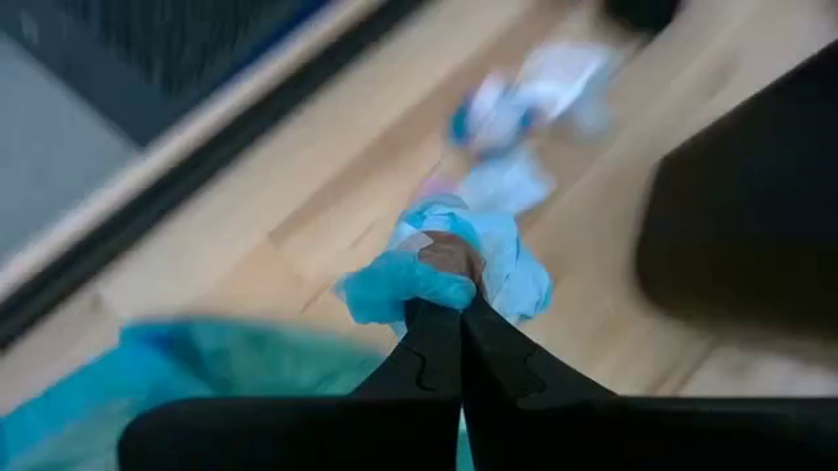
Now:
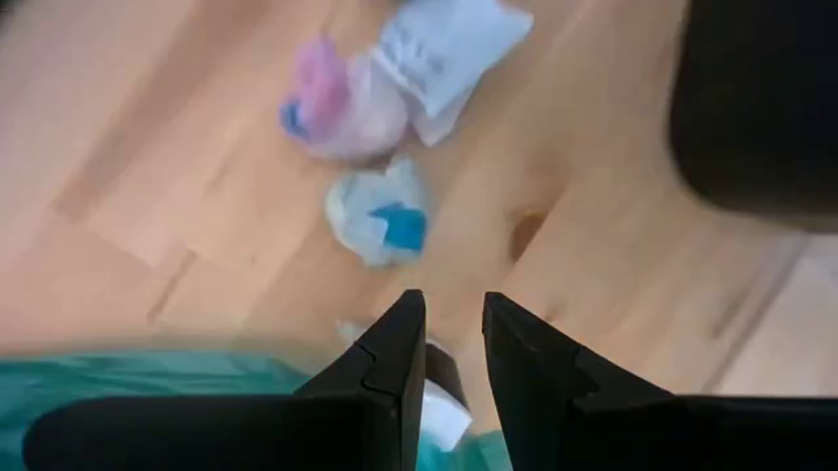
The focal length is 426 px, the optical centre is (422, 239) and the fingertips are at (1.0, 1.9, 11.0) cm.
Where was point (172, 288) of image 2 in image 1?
[314, 299]
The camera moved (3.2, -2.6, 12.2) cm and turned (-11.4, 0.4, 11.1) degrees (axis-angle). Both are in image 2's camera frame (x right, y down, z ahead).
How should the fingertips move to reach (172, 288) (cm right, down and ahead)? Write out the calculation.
Same point in image 1: (314, 299)
Lens distortion: small
With the camera's turn undone = (314, 299) rotated by (11.4, -0.4, -11.1) degrees = (318, 234)
Shift in x = 318 − 172 = 146 px
Pixels from centre = 318 − 422 = -104 px
Depth = (focal length × move right − pixels from centre × move ahead) ÷ shift = (426 × 3.2 − (-104) × 12.2) ÷ 146 = (1363.2 − (-1268.8)) ÷ 146 = 2632 ÷ 146 = 18.0 cm
Right of the camera = (x − centre x) × depth ÷ focal length = (172 − 422) × 18.0 ÷ 426 = -10.6 cm
Down from the camera = (y − centre y) × depth ÷ focal length = (288 − 239) × 18.0 ÷ 426 = 2.1 cm
From the fingertips = (right, down, depth) − fingertips = (-10.6, 2.1, 18.0) − (1.0, 1.9, 11.0) = (-11.6, 0.2, 7.0) cm
Would the fingertips close on that exact spot? no
